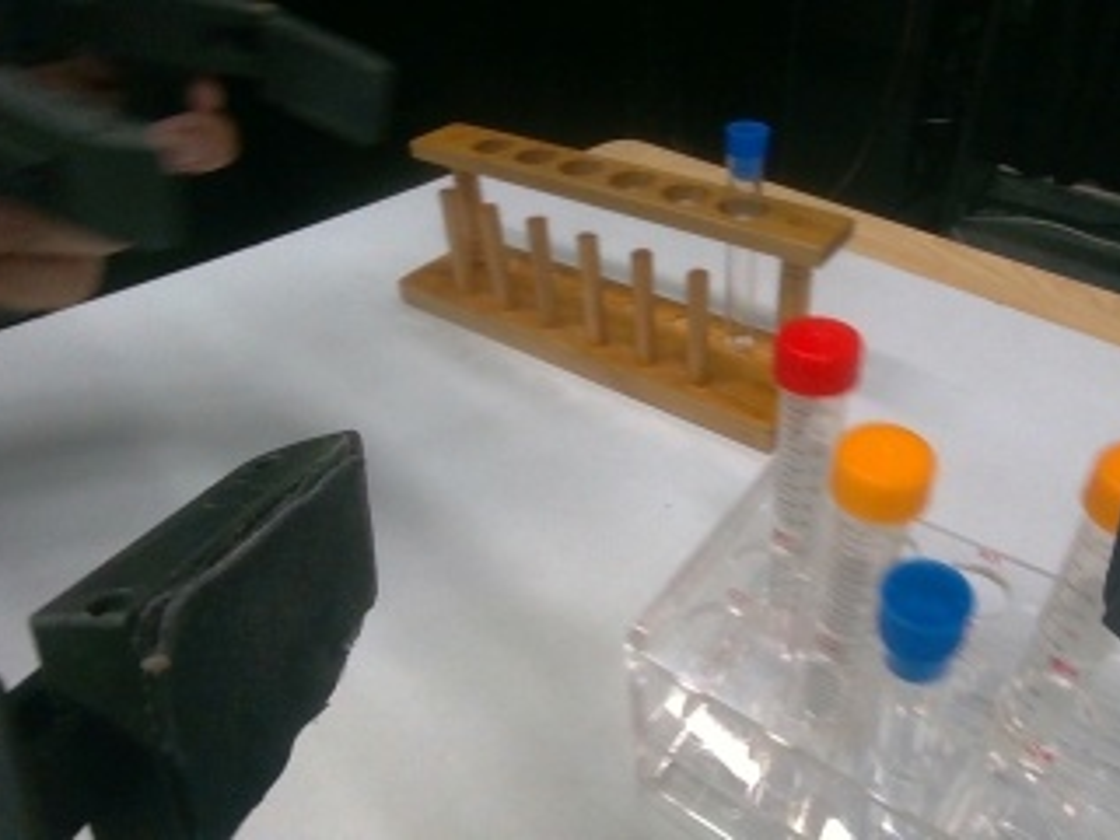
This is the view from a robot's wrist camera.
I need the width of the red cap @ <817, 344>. 1.9 cm
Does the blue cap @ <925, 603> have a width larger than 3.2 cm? nope
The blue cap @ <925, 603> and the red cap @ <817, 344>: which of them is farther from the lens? the red cap
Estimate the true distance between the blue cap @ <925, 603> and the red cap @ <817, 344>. 6.7 cm
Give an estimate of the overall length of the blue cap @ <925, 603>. 2.1 cm
